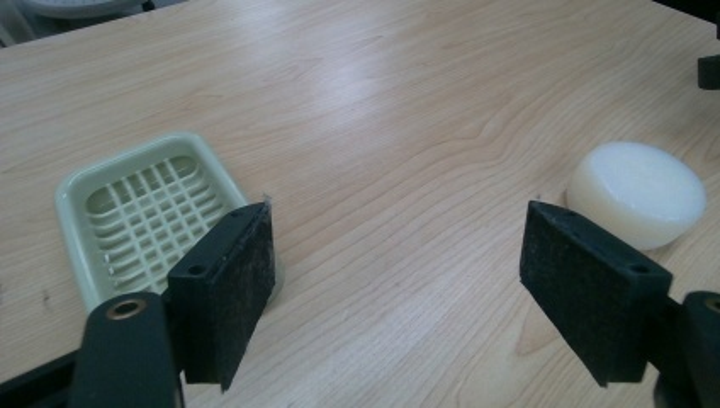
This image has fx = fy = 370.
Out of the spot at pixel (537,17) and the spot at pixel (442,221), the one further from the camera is the spot at pixel (537,17).
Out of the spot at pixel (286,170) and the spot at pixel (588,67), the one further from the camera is the spot at pixel (588,67).
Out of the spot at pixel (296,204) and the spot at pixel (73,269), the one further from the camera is the spot at pixel (296,204).
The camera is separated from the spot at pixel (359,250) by 21.8 centimetres.
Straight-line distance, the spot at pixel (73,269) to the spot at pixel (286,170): 13.0 centimetres.
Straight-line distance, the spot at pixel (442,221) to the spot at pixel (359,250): 5.6 centimetres.
